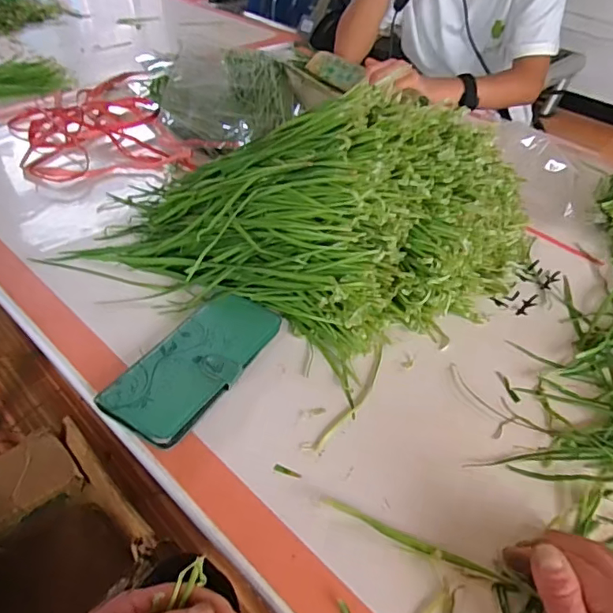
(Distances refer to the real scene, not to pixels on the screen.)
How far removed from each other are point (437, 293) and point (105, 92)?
66.5 centimetres

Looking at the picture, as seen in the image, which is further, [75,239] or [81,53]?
[81,53]

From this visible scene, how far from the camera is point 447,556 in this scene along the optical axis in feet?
1.104

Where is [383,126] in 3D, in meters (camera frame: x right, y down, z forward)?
(0.069, -0.161, 0.452)

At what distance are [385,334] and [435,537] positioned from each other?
18.5cm

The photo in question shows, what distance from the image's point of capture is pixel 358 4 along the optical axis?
3.131 feet

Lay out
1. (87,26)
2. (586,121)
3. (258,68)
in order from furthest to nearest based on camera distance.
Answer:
1. (586,121)
2. (87,26)
3. (258,68)

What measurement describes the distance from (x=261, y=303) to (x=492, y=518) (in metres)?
0.268

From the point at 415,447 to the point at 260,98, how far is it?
1.968ft

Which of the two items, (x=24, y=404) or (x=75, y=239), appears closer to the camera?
(x=75, y=239)

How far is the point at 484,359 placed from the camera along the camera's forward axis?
465mm

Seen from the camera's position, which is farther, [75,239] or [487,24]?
[487,24]

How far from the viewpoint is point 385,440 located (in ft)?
1.325

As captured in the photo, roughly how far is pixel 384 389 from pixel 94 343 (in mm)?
287

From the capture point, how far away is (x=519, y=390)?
0.440 meters

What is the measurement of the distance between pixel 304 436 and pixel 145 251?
0.273 metres

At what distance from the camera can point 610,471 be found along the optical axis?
38.5 centimetres

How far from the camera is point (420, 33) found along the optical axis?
1050mm

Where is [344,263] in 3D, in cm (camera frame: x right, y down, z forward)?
(3.3, -3.8, 44.7)

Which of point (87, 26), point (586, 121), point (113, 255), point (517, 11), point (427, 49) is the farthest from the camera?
point (586, 121)

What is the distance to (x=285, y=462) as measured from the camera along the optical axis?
1.267ft

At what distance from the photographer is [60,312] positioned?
1.716 feet

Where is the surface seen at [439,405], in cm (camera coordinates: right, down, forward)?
(11.3, 8.4, 42.8)
